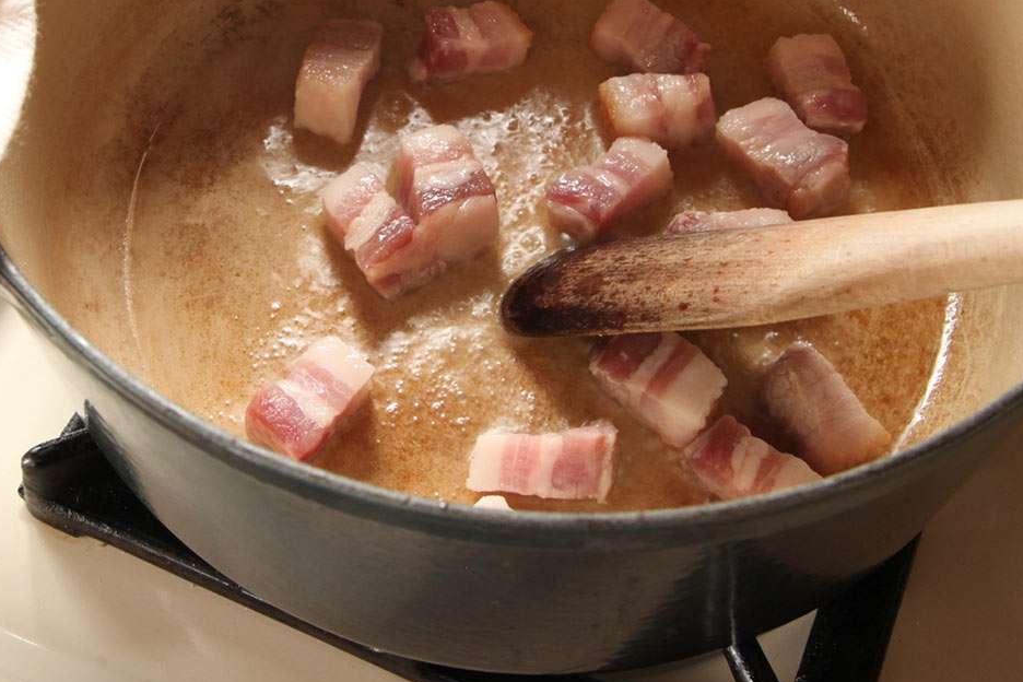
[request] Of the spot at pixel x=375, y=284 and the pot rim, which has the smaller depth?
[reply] the pot rim
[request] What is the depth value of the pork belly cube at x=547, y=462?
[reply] 541 mm
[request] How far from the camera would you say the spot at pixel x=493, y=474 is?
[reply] 544 mm
